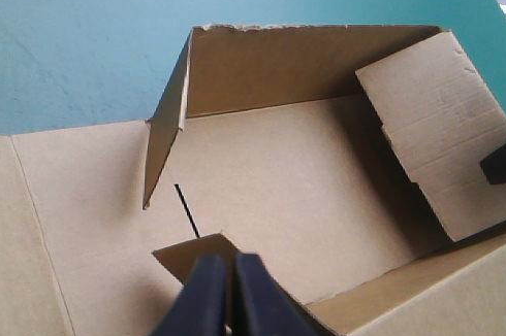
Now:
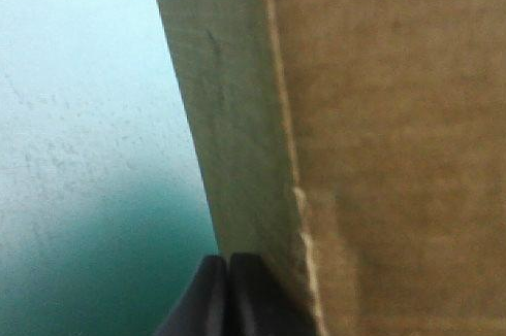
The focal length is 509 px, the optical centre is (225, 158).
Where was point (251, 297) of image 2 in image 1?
on the gripper
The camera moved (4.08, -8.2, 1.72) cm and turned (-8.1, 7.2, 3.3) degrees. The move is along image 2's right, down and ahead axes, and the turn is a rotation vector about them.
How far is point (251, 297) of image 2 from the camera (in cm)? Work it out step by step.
Match in image 1: it moves with the camera, so can't triangulate
Depth by eye ~ 9.4 cm
